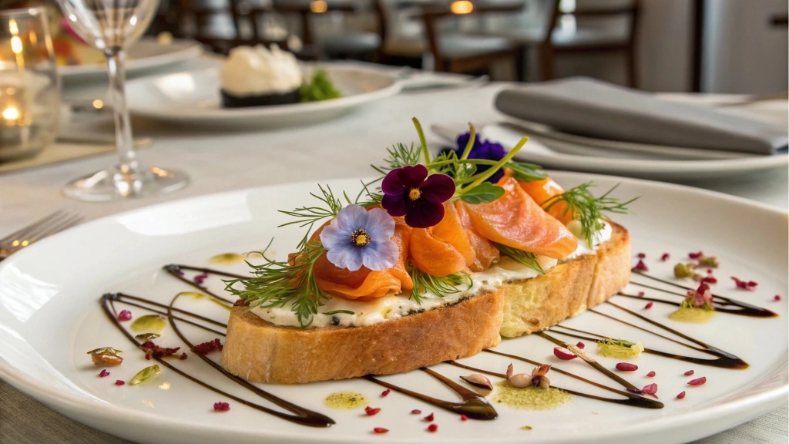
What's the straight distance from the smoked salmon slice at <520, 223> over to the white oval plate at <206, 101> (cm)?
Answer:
48.2 cm
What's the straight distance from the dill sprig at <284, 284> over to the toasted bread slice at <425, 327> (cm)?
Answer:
5.1 cm
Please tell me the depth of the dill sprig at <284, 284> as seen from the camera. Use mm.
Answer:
396 mm
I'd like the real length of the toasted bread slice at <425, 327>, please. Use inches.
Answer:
5.5 in
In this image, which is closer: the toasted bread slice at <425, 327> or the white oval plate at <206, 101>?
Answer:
The toasted bread slice
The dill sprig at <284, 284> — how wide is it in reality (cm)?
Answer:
2.3 cm
